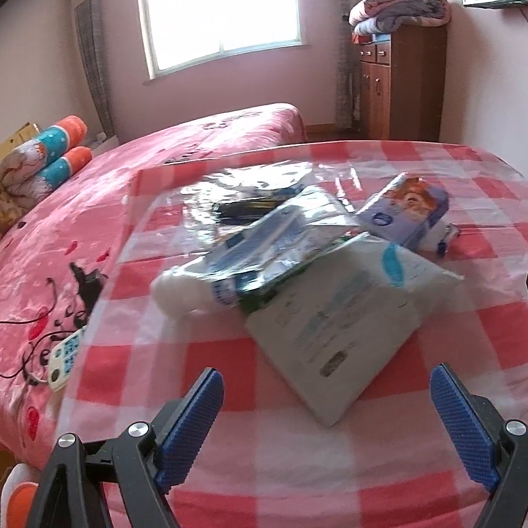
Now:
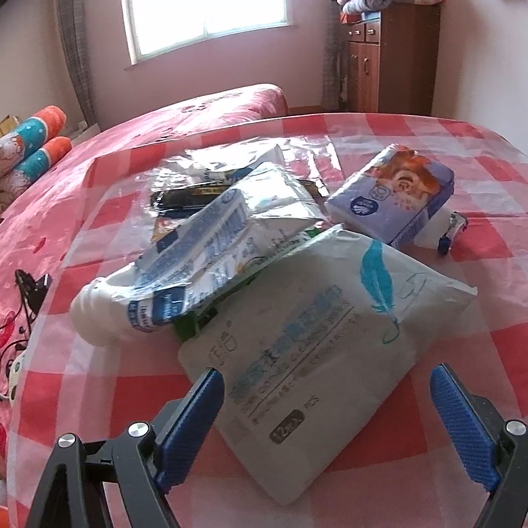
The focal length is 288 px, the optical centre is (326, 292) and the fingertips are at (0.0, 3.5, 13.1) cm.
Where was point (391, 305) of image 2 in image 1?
[403, 282]
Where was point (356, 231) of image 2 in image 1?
[378, 236]
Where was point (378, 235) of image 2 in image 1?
[392, 239]
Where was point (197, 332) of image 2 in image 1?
[262, 306]
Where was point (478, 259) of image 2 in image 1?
[468, 259]
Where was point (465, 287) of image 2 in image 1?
[454, 275]
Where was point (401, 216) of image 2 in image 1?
[409, 226]
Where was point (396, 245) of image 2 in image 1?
[406, 246]
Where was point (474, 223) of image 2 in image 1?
[467, 232]
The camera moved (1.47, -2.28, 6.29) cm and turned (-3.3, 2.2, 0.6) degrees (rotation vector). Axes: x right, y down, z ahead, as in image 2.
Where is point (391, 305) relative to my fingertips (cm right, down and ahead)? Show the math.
In image 1: (403, 282)
Lens distortion: small
With the camera's turn undone = (403, 282) rotated by (3.3, -2.2, -0.6) degrees = (391, 265)
Parallax in y = 265 - 305 = -40 px
Pixels from centre = 265 - 292 = -27 px
Depth = (focal length · move down - pixels from centre · move ahead) / parallax = (288 · (-2.28) - (-27) · 6.29) / (-40) = (-656.64 - (-169.83)) / (-40) = -486.81 / (-40) = 12.2 cm
Right of the camera = (x - centre x) · depth / focal length = (391 - 326) · 12.2 / 288 = 2.8 cm
Down from the camera = (y - centre y) · depth / focal length = (305 - 292) · 12.2 / 288 = 0.6 cm
Offset = (right, down, depth) - fingertips = (2.8, 0.6, 12.2) - (0.0, 3.5, 13.1) = (2.8, -2.9, -0.9) cm
Is that point where the fingertips would close? no
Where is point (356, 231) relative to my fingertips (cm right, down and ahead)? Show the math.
In image 1: (378, 236)
Lens distortion: too large to triangulate
Depth ≈ 16.6 cm
Right of the camera = (x - centre x) · depth / focal length = (356 - 326) · 16.6 / 288 = 1.7 cm
Down from the camera = (y - centre y) · depth / focal length = (231 - 292) · 16.6 / 288 = -3.5 cm
Offset = (right, down, depth) - fingertips = (1.7, -3.5, 16.6) - (0.0, 3.5, 13.1) = (1.7, -7.0, 3.5) cm
Is that point where the fingertips would close? no
